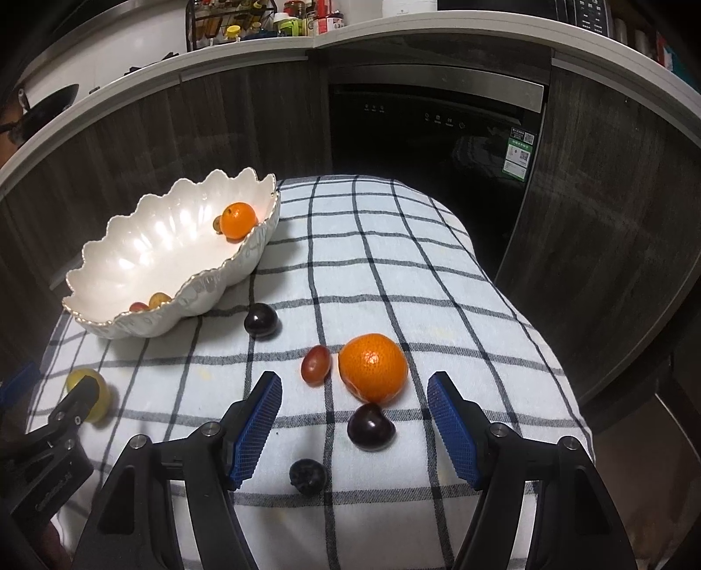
- What depth does the camera see the surface at (529, 179) at?
- Roughly 338 millimetres.
- The surface at (175, 119) and the surface at (223, 256): which one is nearer to the camera?
- the surface at (223, 256)
- which one is more distant the surface at (156, 353) or the surface at (234, 418)
- That's the surface at (156, 353).
- Which of the surface at (497, 330) and the surface at (243, 216) is the camera farther from?
- I think the surface at (243, 216).
- How far are the surface at (529, 179) and the surface at (497, 330) from each other?
- About 311 millimetres apart.
